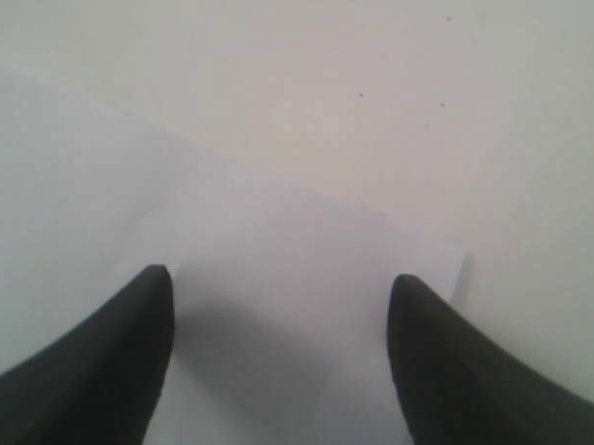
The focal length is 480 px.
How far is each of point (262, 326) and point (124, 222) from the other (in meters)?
0.047

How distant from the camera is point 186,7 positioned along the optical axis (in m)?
0.139

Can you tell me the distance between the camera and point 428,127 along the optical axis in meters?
0.138

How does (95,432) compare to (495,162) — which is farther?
(495,162)

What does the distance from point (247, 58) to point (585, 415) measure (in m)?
0.115

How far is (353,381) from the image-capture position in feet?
0.427

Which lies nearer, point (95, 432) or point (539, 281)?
point (95, 432)

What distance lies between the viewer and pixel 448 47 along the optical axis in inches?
5.53

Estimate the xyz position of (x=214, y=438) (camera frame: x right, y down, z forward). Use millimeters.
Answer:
(-22, 56, 128)

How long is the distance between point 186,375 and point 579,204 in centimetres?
11.8

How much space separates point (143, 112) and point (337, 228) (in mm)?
64

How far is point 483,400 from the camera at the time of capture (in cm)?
7.3

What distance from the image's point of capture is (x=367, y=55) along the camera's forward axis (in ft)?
0.457

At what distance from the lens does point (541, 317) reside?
0.134 m

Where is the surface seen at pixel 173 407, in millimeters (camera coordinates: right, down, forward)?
(-32, 48, 128)

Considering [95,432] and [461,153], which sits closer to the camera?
[95,432]

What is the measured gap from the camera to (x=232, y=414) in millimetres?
128

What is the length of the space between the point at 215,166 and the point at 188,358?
0.172 ft

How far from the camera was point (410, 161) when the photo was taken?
13.6 centimetres

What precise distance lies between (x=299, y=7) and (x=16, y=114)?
0.087 m

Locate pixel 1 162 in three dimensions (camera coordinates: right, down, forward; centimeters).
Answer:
(-8.2, -1.7, 13.2)
